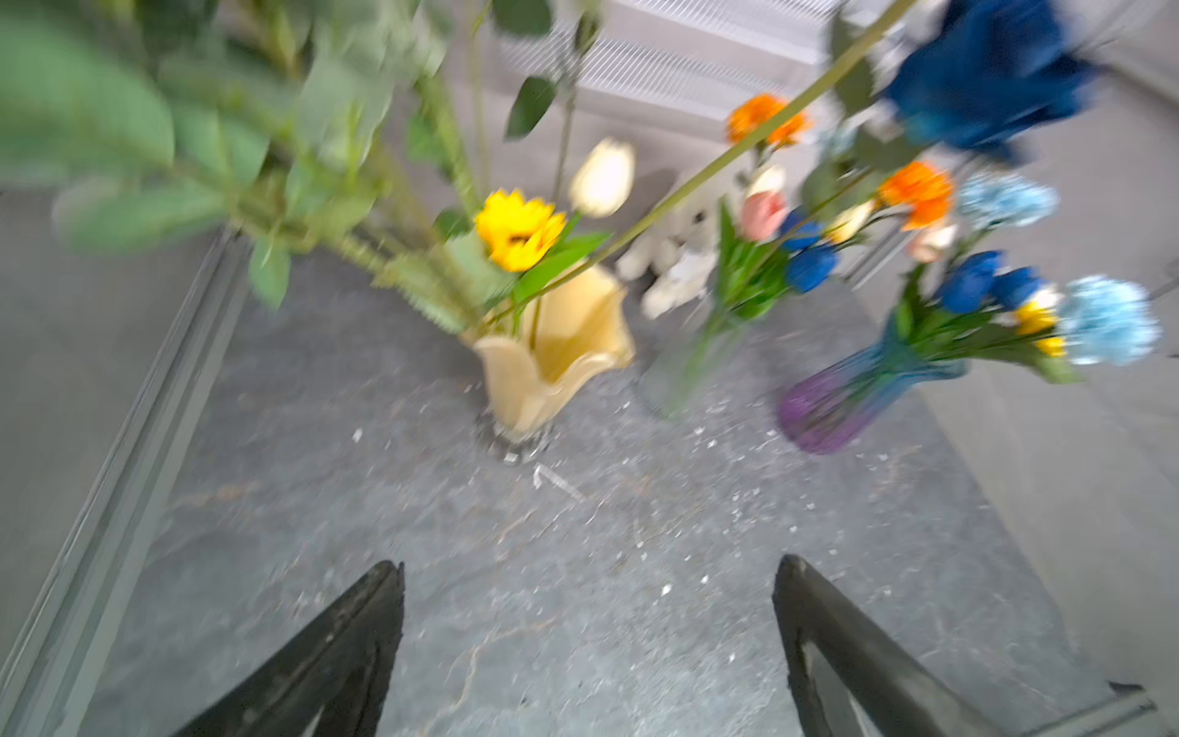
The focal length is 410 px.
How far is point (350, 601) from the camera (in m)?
0.078
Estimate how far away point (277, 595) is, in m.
0.366
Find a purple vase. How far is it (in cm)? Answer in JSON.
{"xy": [832, 403], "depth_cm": 58.0}
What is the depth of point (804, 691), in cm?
8.4
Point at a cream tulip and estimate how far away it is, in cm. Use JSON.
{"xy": [603, 180], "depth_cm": 26.1}
